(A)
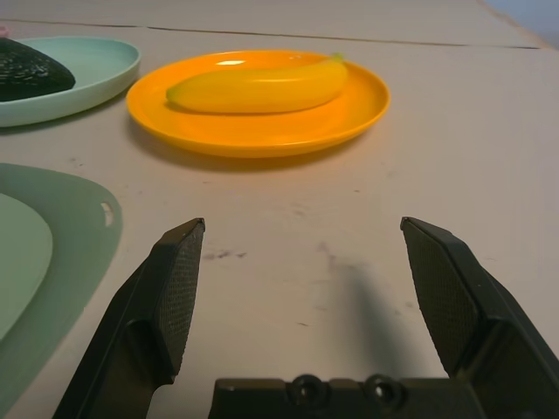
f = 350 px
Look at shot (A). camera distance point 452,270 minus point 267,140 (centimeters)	-14.5
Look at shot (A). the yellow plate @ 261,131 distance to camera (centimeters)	24.6
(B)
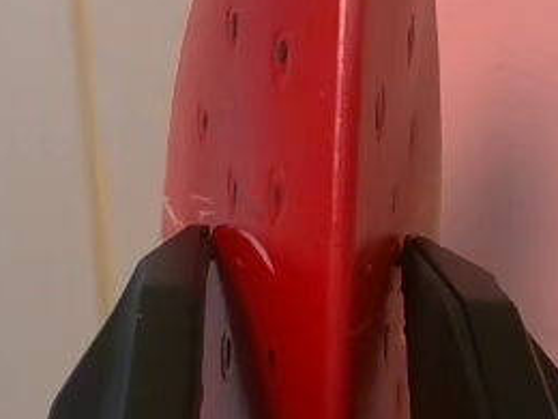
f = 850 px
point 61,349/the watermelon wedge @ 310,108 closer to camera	watermelon wedge @ 310,108
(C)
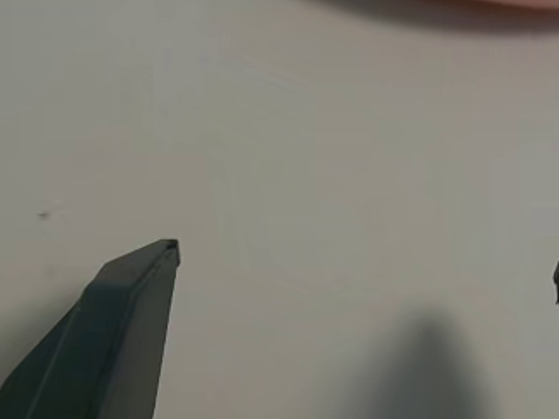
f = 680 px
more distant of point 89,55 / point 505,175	point 89,55
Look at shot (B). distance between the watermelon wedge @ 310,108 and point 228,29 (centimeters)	2.9
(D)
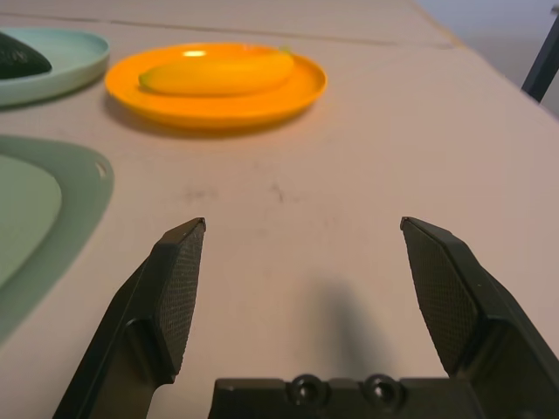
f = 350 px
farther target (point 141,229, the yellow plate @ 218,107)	yellow plate @ 218,107
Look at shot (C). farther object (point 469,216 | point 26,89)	point 26,89
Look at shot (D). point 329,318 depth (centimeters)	14.4
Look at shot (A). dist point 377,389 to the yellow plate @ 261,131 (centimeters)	20.6
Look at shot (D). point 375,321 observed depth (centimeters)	14.4
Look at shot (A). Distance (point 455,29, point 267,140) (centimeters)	41.6
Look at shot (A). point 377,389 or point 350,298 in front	point 377,389
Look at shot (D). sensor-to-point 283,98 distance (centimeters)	30.8
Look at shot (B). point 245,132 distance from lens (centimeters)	11.2
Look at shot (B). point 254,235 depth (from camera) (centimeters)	10.8
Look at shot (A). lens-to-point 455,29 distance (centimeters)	48.4
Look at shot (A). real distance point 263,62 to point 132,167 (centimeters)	17.9
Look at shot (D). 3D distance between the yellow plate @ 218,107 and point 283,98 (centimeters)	5.9
